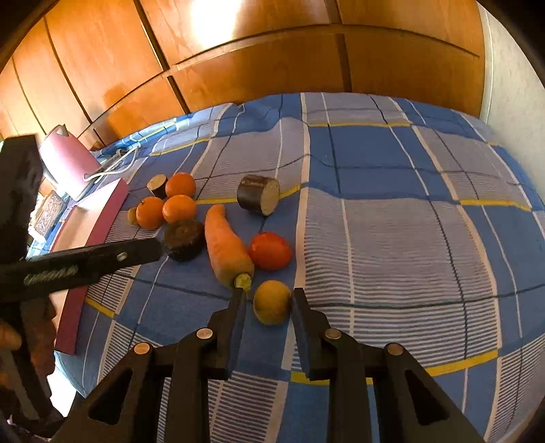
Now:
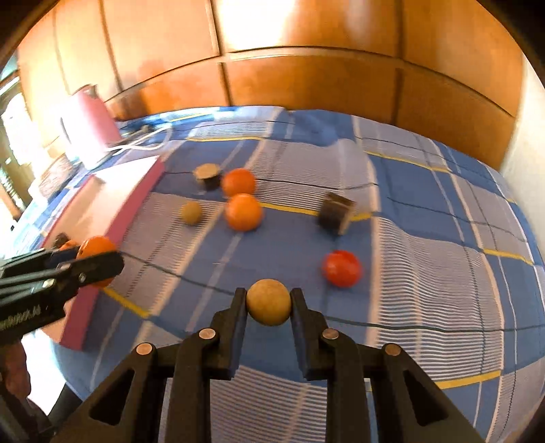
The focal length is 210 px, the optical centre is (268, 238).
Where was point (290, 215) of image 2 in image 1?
[223, 206]
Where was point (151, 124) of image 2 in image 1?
[123, 147]
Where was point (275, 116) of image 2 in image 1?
[222, 114]
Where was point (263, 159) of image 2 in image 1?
[208, 159]
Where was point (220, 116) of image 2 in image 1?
[178, 126]
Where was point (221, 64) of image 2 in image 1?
[170, 77]
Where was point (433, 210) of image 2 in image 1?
[387, 168]
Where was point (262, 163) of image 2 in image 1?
[207, 162]
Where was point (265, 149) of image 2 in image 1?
[212, 148]
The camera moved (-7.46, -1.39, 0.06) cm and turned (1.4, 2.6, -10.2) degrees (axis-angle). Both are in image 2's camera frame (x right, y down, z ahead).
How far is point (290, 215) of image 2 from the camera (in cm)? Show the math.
In image 1: (223, 206)
Lens distortion: small
Without the rotation = (223, 206) rotated by (-1.4, -2.6, 10.2) degrees = (219, 203)
Disparity in x = 219 - 290 = -71 px
Pixels from centre = 219 - 268 = -49 px
Depth = (focal length × move right - pixels from centre × move ahead) / disparity = (210 × (-7.46) - (-49) × 0.06) / (-71) = (-1566.6 - (-2.94)) / (-71) = -1563.66 / (-71) = 22.0 cm
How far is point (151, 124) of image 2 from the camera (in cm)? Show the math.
In image 1: (123, 147)
Lens distortion: too large to triangulate
Depth by eye ≈ 49.9 cm
